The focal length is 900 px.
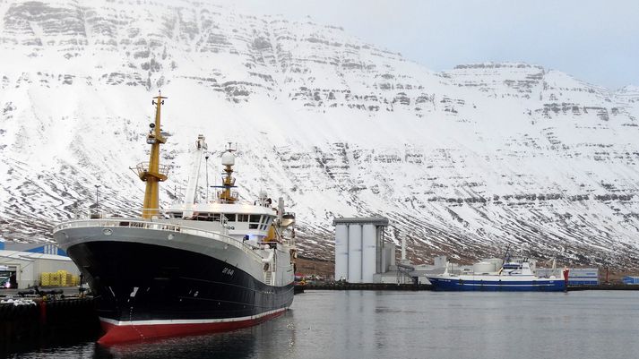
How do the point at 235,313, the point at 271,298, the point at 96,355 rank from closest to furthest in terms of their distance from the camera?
the point at 96,355, the point at 235,313, the point at 271,298

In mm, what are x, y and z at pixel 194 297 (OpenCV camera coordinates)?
(-8363, 7885, 59688)

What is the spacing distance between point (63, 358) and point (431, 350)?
81.1 feet

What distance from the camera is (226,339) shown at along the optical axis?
60688mm

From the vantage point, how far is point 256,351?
5828cm

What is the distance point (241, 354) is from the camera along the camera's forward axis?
5628 centimetres

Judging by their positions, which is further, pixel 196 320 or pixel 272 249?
pixel 272 249

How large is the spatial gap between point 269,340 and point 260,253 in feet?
35.0

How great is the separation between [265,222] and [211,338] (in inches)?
715

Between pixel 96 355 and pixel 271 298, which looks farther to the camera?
pixel 271 298

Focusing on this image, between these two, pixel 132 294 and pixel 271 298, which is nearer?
pixel 132 294

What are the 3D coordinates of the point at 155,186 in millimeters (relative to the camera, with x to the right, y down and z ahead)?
(-12809, 560, 69938)

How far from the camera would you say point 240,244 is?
63.7 meters

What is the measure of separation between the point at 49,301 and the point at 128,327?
30.8 ft

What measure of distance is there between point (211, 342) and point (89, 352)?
25.5 feet

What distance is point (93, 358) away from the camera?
53438 millimetres

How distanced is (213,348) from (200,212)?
1877cm

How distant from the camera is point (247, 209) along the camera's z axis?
74.8m

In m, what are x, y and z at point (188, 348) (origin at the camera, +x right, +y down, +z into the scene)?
(-8.20, 10.62, 56.12)

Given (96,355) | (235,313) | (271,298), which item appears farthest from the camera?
(271,298)

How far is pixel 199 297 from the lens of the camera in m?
60.2

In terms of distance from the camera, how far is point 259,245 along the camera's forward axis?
74312 millimetres

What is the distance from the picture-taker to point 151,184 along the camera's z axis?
2721 inches
